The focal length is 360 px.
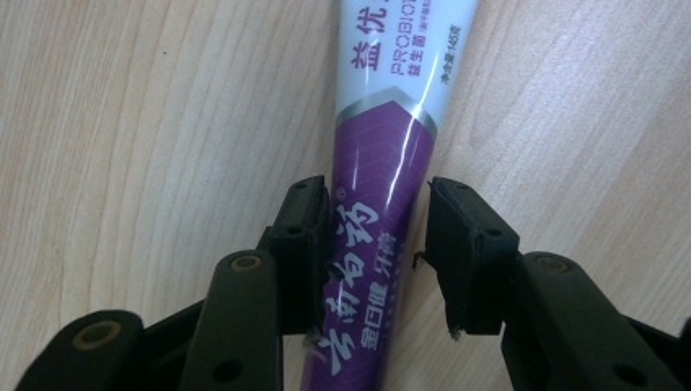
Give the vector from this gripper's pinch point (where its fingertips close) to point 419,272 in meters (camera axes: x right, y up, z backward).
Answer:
(0.017, -0.021, -0.015)

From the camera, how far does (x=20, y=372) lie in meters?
0.162

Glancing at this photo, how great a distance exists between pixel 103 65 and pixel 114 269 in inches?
3.19

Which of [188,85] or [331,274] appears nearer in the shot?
[331,274]

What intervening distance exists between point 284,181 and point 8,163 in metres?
0.117

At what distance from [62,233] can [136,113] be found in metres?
0.062

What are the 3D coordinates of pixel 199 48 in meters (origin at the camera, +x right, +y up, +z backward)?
(-0.052, 0.053, -0.126)

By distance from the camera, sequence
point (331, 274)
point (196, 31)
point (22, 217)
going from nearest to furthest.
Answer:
1. point (331, 274)
2. point (196, 31)
3. point (22, 217)

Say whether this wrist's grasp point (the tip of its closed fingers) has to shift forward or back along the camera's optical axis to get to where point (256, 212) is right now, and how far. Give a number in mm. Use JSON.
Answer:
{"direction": "forward", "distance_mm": 20}

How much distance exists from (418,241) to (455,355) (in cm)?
4.6

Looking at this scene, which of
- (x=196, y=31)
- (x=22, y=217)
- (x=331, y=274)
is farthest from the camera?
(x=22, y=217)

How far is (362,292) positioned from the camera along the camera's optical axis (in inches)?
4.05

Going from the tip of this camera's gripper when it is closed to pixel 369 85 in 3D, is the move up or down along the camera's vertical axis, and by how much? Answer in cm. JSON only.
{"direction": "up", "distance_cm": 3.8}

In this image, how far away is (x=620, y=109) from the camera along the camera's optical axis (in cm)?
11.1

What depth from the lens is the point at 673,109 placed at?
0.359 ft

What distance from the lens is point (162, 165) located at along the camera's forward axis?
135 millimetres

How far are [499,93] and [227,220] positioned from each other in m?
0.107

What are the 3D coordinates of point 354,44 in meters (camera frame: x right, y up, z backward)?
(0.003, 0.043, -0.100)

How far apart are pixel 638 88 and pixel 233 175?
138 mm

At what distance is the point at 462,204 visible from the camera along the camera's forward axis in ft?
0.275

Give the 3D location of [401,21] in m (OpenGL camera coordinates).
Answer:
(0.016, 0.049, -0.099)

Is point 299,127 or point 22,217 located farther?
point 22,217

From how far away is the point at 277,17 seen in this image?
0.121m

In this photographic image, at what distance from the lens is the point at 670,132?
4.36 inches

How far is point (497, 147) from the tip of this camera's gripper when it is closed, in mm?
48

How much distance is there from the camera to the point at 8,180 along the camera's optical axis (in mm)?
146

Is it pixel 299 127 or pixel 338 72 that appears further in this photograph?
pixel 299 127
